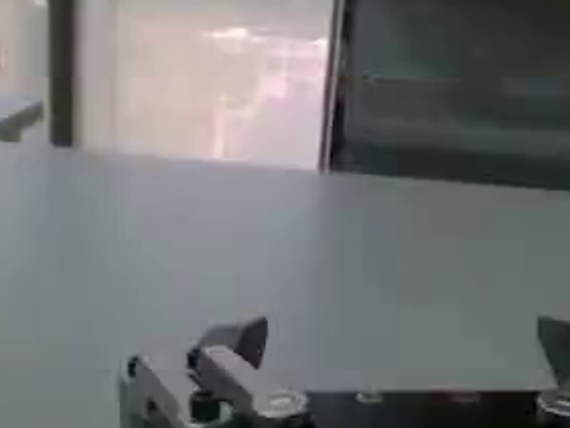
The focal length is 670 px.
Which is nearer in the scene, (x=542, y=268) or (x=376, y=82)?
(x=542, y=268)

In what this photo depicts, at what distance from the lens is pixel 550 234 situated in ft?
1.688

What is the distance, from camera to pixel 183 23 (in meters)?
1.707

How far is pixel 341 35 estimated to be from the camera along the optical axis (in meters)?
1.004

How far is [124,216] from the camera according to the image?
1.602 feet

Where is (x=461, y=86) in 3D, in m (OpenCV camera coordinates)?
(0.404, -0.292, 1.480)

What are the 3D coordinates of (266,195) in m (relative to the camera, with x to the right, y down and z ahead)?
(-0.013, -0.015, 0.550)

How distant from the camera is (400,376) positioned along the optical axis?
0.321m

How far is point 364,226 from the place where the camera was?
50.2cm

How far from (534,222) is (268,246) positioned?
0.232 m

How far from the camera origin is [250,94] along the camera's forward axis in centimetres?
174.5

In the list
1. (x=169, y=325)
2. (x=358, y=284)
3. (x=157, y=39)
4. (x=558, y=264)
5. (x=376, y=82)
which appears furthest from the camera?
(x=157, y=39)

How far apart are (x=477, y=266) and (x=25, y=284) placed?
27.8 cm

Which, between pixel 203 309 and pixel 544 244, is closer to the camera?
pixel 203 309

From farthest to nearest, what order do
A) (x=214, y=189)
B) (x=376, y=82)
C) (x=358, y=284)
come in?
1. (x=376, y=82)
2. (x=214, y=189)
3. (x=358, y=284)

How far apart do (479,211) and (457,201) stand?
3.0 cm

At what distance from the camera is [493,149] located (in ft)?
3.692

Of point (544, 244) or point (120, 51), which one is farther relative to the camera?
point (120, 51)

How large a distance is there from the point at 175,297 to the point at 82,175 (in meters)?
0.225

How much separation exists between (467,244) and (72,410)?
298 millimetres

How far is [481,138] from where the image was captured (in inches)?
44.69

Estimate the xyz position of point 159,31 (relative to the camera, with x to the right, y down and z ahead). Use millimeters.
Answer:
(-315, -465, 1721)

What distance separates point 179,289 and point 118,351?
0.069m
